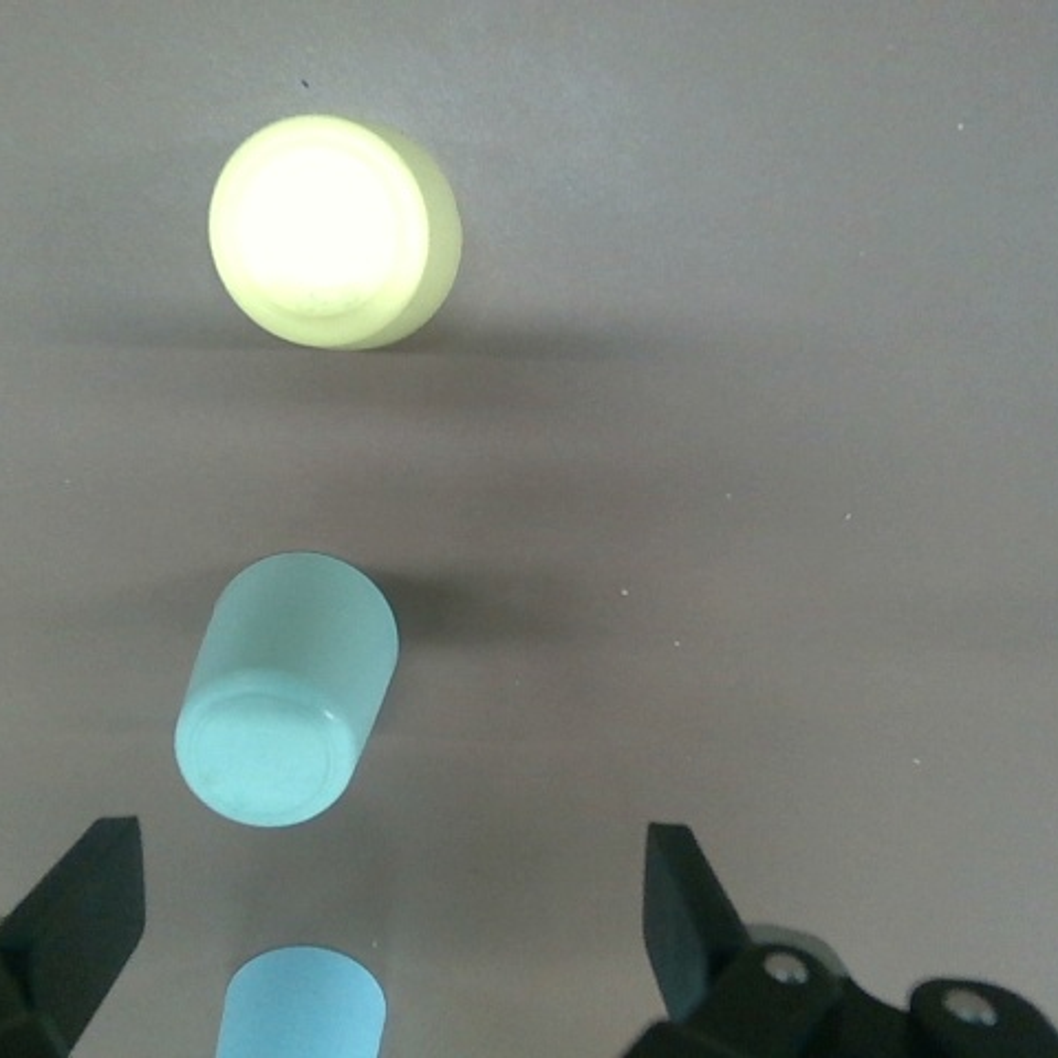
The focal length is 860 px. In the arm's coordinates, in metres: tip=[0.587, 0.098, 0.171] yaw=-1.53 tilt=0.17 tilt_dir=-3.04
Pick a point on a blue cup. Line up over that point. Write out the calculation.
Blue cup: pixel (300, 649)
Spot straight below the gripper: (421, 557)
Offset right in the picture ≈ -0.037 m
Offset up in the picture ≈ -0.010 m
Picture right, in the arm's axes = (cos(yaw), sin(yaw)) = (cos(-1.53), sin(-1.53)) = (0.041, -0.999)
Picture up, in the arm's axes = (-sin(yaw), cos(yaw)) = (0.999, 0.041)
Move = offset right * picture right + offset up * picture up = -0.037 * (0.041, -0.999) + (-0.010) * (0.999, 0.041) = (-0.012, 0.037) m
New position = tip + move = (0.587, 0.098) + (-0.012, 0.037) = (0.575, 0.135) m
Distance to move = sqrt((-0.012)^2 + 0.037^2) = 0.039 m
Lined up before the move (within 0.02 m)? 0.039 >= 0.02, so no
